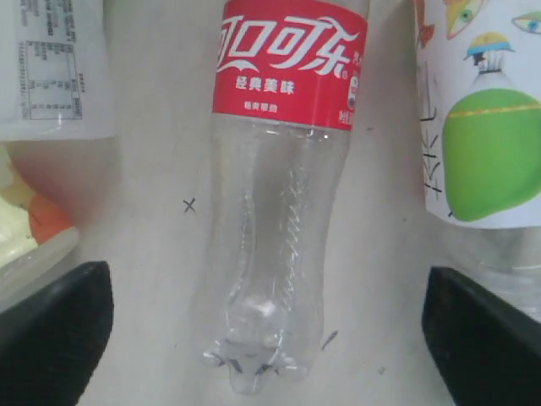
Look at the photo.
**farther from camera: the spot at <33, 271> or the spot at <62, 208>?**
the spot at <62, 208>

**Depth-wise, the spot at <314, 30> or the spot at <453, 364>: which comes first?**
the spot at <453, 364>

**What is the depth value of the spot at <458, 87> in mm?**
153 millimetres

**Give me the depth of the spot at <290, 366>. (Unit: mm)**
233 millimetres

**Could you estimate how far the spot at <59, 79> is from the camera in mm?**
172 millimetres

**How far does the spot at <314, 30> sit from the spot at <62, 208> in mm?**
172 millimetres

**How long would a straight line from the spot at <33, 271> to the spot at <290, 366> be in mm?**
141 millimetres

